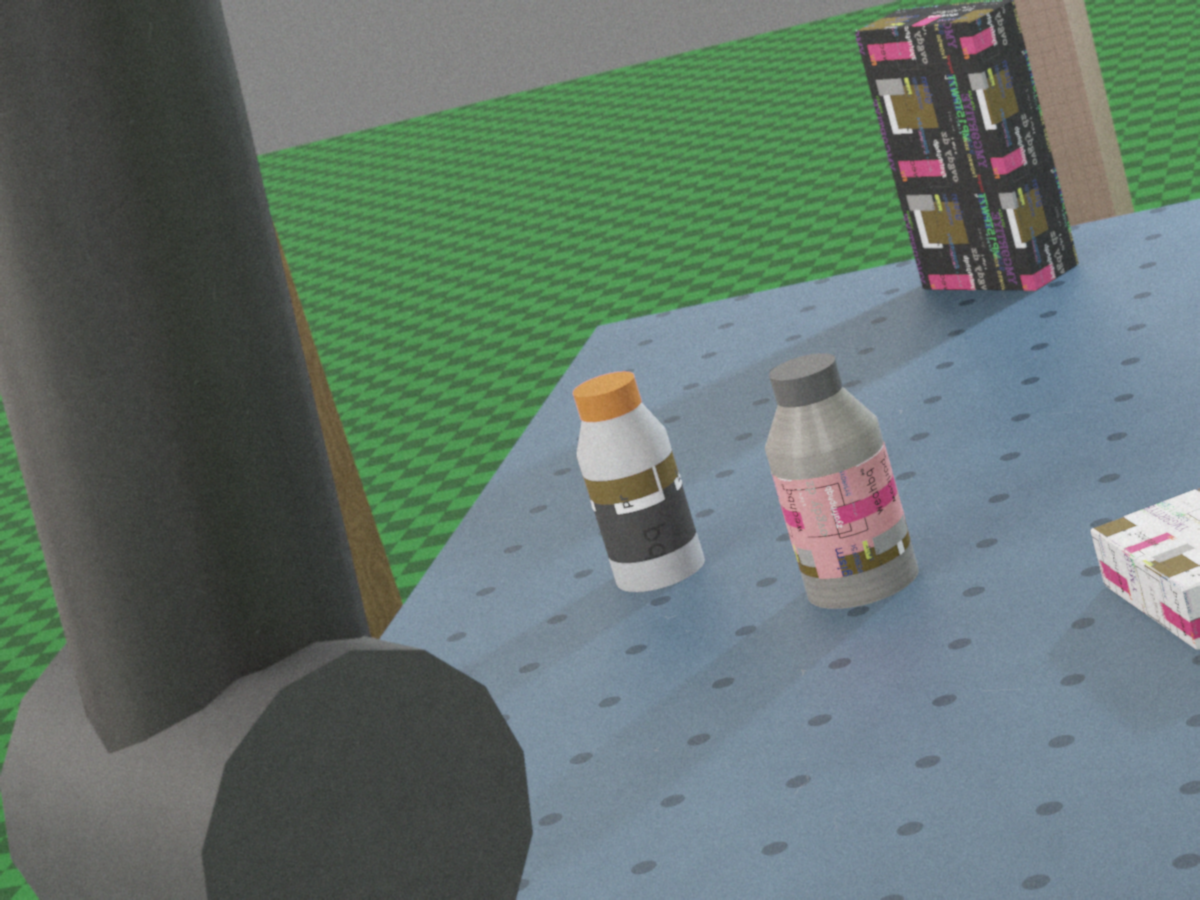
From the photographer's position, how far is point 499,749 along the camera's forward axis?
789 mm

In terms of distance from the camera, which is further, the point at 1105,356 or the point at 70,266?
the point at 1105,356

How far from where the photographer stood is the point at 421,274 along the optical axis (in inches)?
188.32

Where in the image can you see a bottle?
(634, 486)

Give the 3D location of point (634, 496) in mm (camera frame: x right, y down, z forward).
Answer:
(16, 22, 1320)

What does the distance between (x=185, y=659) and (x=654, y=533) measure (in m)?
0.587

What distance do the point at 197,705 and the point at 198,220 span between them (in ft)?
0.428

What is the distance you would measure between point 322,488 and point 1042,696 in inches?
16.68

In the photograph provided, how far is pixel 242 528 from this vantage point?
753mm

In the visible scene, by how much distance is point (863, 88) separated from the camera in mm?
5138

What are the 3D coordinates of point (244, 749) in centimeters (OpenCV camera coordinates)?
(-9.3, 7.8, 73.7)

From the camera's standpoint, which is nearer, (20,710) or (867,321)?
(20,710)

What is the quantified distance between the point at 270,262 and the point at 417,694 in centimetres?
12.4

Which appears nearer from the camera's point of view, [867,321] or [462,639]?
[462,639]

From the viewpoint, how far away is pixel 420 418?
3982 mm

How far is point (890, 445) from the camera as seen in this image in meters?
1.428

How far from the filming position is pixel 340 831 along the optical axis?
29.84 inches

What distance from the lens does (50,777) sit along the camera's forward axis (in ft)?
2.626
